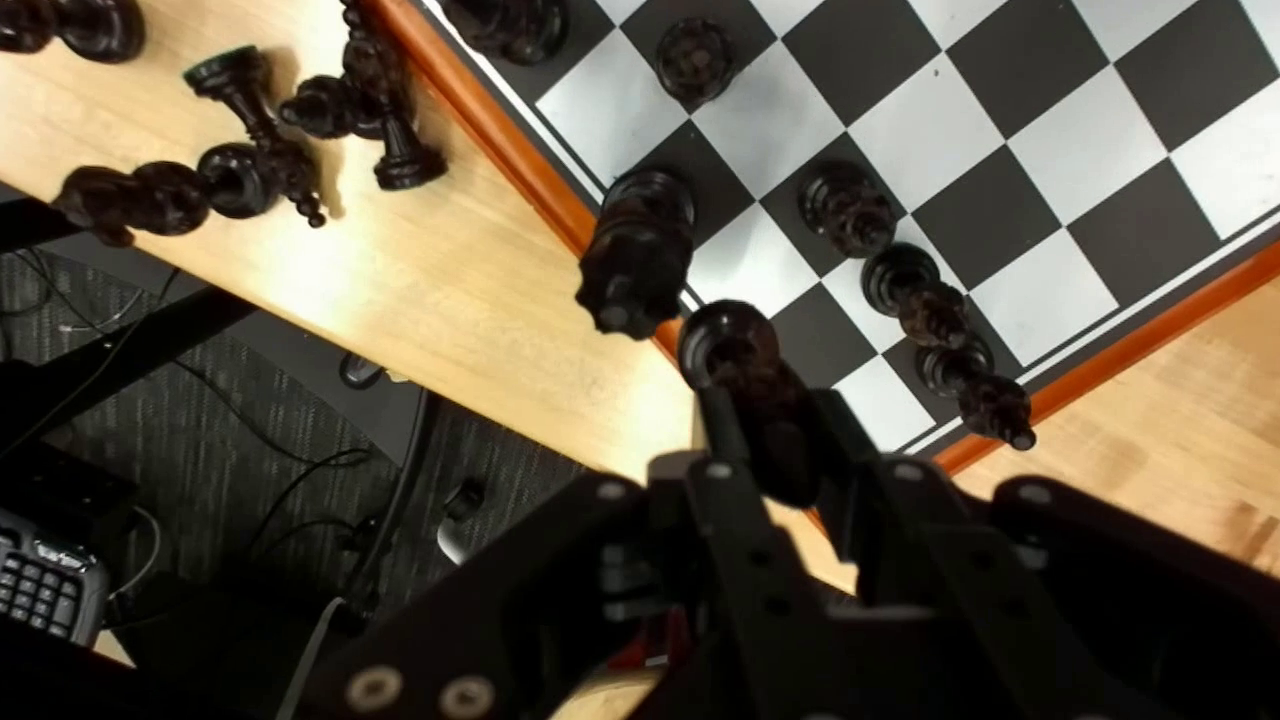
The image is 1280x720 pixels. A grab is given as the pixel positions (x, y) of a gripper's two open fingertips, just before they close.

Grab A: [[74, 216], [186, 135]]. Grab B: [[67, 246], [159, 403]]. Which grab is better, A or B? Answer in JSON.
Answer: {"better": "A", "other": "misses"}

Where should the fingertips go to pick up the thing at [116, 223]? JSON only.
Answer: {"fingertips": [[98, 102], [189, 284]]}

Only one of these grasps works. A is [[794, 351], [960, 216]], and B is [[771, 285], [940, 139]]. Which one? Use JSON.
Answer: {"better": "B", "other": "slips"}

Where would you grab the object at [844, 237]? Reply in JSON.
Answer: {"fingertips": [[793, 186], [898, 241]]}

